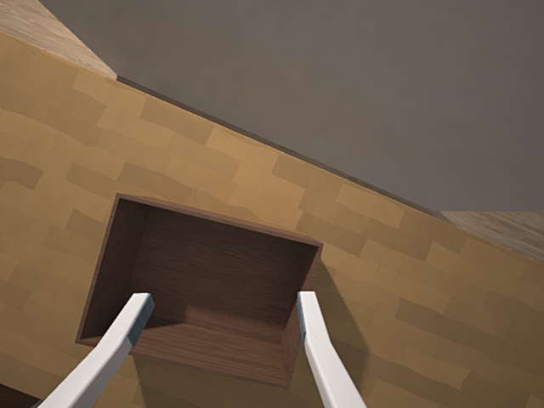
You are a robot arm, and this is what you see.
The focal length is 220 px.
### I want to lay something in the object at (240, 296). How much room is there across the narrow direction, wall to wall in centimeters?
20.2

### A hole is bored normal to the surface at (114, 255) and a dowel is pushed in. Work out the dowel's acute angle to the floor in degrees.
0

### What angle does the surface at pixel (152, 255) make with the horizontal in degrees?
0

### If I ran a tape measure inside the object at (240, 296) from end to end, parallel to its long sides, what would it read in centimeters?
29.4

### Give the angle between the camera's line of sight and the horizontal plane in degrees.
87

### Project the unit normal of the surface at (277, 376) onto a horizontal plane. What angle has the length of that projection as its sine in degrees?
90

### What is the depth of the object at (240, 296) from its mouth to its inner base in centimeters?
9.5

